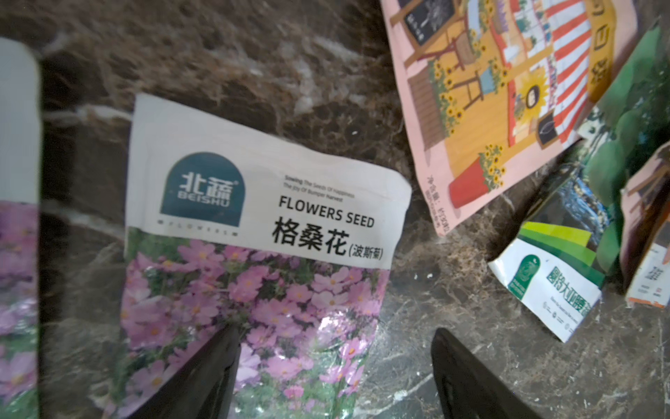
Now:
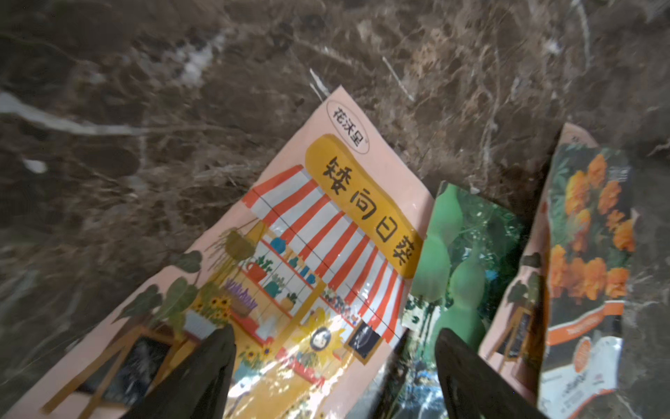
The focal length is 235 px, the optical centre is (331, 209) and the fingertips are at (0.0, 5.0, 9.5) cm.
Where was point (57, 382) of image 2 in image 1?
out of view
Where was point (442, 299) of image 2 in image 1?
[611, 129]
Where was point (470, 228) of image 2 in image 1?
[652, 80]
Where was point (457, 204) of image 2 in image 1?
[656, 49]
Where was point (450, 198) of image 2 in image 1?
[652, 41]
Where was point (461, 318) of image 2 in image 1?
[614, 158]
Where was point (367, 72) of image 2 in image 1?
out of view
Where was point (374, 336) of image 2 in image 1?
[553, 132]
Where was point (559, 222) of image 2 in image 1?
out of view
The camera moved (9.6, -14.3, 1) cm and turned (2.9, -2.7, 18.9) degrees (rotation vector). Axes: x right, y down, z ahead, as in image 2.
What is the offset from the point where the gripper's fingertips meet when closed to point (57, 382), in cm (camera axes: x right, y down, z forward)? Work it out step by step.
Same point in image 1: out of view, so can't triangulate
Depth by eye ≈ 8.3 cm
Right of the camera ≈ -9.8 cm
Down from the camera ≈ 5.8 cm
Offset = (right, down, depth) - fingertips = (-9.8, 5.8, 8.3) - (0.0, 5.0, 9.5) = (-9.8, 0.8, -1.2) cm
Would the fingertips close on that exact spot? no
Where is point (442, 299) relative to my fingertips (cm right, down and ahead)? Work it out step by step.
Same point in image 1: (611, 129)
Lens distortion: small
Without the rotation = (611, 129) rotated by (-2.9, 2.7, -18.9) degrees = (590, 48)
Shift in y = 48 - 299 = -251 px
Pixels from centre = 48 - 209 = -161 px
Depth = (focal length × move down - pixels from centre × move ahead) / shift = (235 × (-14.3) - (-161) × 1) / (-251) = (-3360.5 - (-161)) / (-251) = -3199.5 / (-251) = 12.7 cm
Right of the camera ≈ 6.0 cm
Down from the camera ≈ 4.5 cm
Offset = (right, down, depth) - fingertips = (6.0, 4.5, 12.7) - (0.0, 5.0, 9.5) = (6.0, -0.5, 3.2) cm
Would the fingertips close on that exact spot? no
